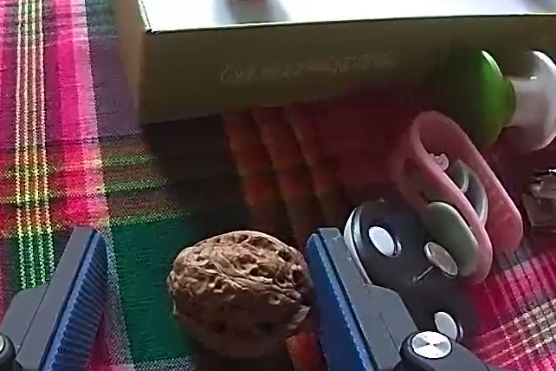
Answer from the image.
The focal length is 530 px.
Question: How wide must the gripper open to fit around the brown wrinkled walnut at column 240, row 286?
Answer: around 1.1 inches

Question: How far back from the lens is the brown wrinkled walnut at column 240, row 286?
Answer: around 4.0 inches

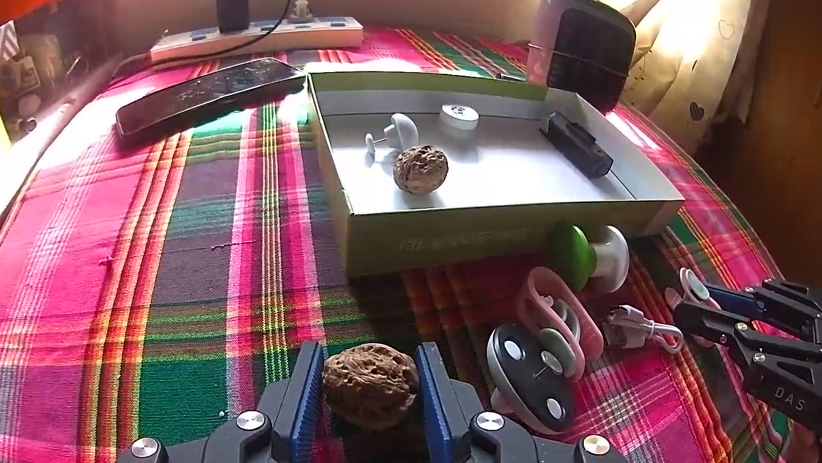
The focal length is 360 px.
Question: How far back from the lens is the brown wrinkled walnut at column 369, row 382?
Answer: around 3.8 inches

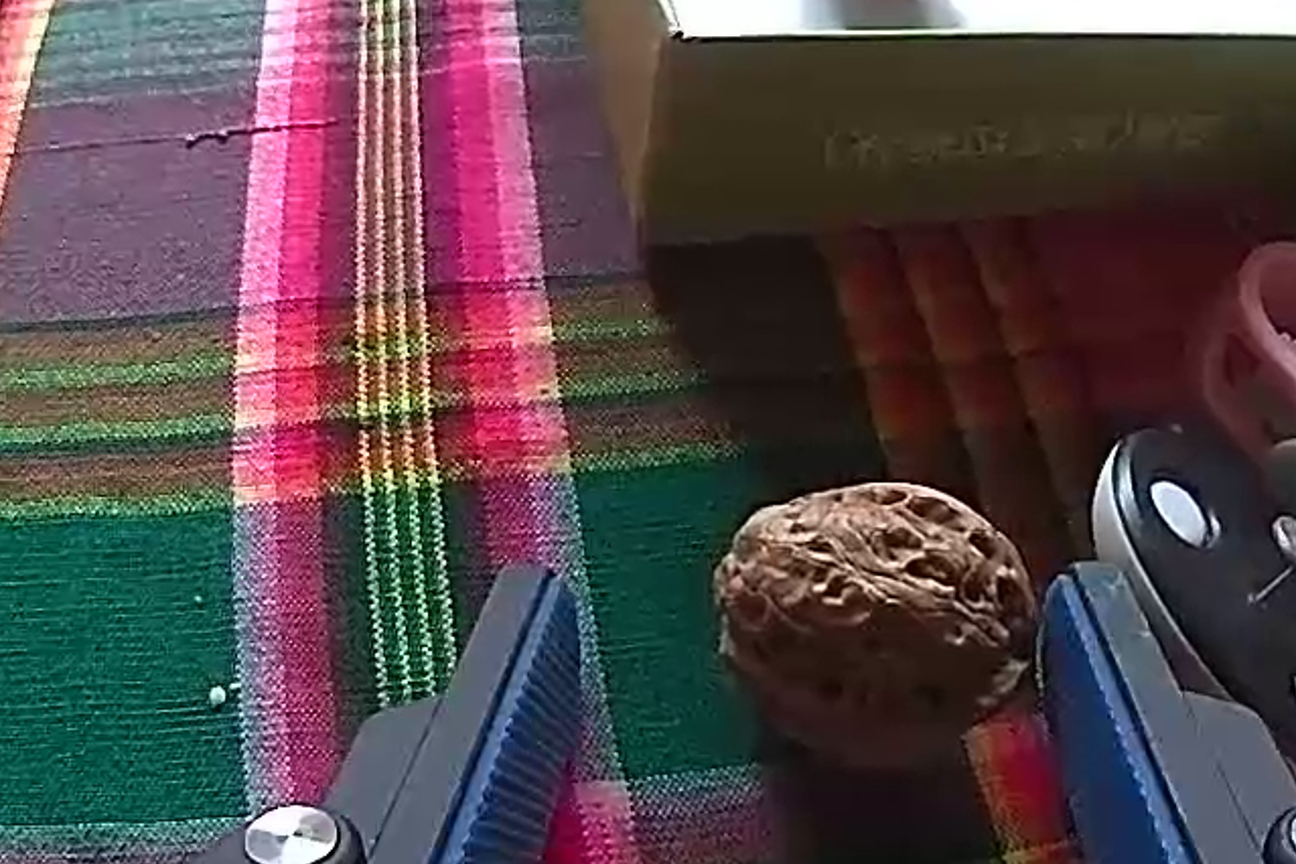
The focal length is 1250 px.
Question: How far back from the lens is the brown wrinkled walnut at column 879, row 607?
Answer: around 4.3 inches

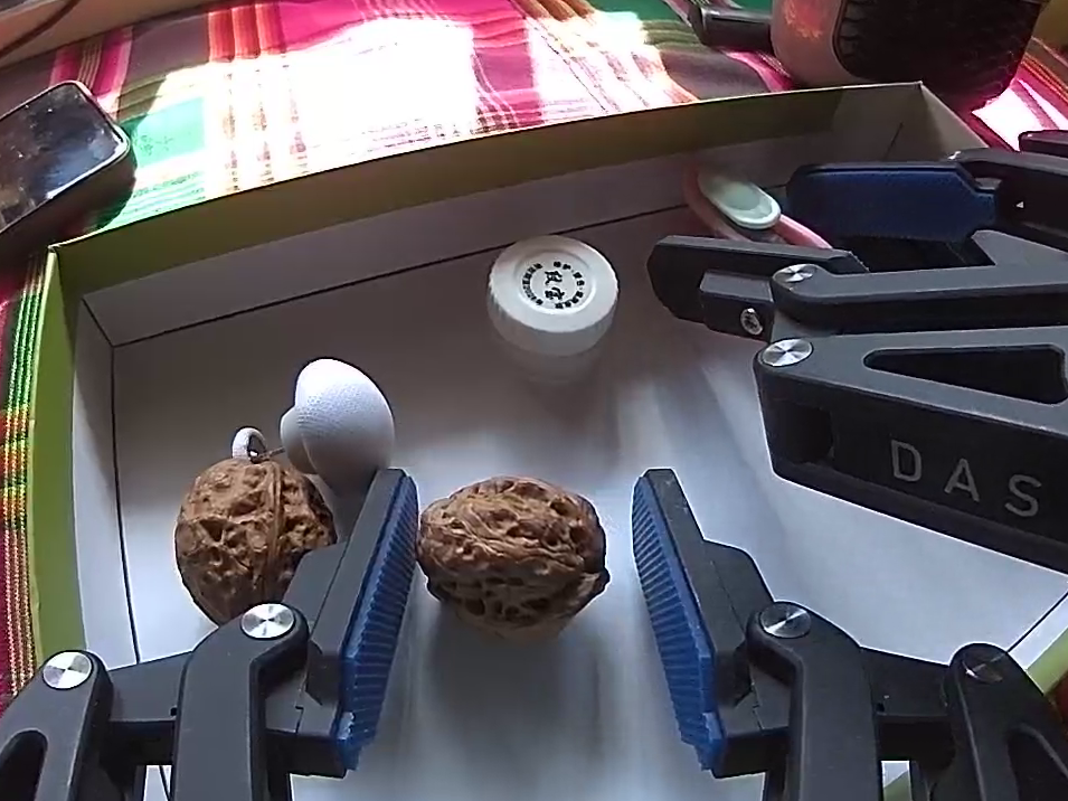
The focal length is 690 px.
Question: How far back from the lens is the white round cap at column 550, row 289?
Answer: around 5.5 inches

